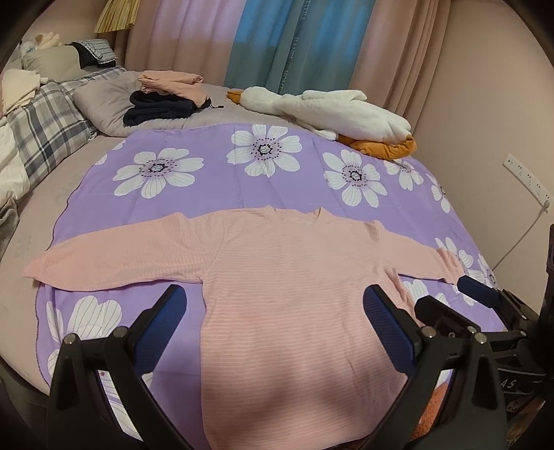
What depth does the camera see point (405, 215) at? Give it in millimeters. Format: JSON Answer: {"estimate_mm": 580}
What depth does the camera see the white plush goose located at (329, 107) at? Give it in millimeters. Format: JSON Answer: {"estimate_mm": 678}
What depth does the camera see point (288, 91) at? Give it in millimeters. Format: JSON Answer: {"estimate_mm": 1207}
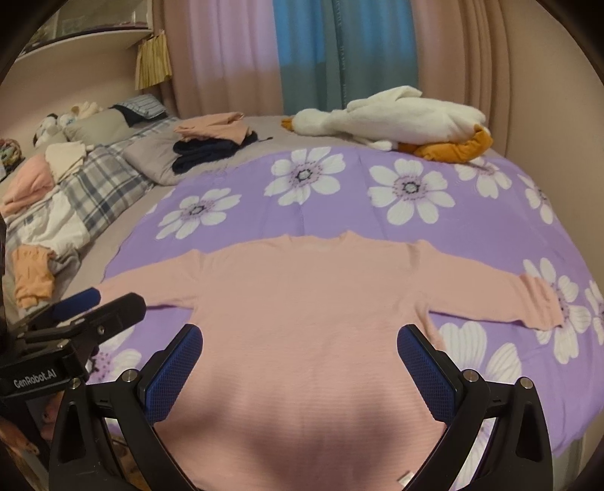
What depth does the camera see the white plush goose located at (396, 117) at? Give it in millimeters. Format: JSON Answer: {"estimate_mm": 563}
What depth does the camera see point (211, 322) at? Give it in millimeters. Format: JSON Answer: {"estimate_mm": 326}
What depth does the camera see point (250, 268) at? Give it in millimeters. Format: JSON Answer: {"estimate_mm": 410}
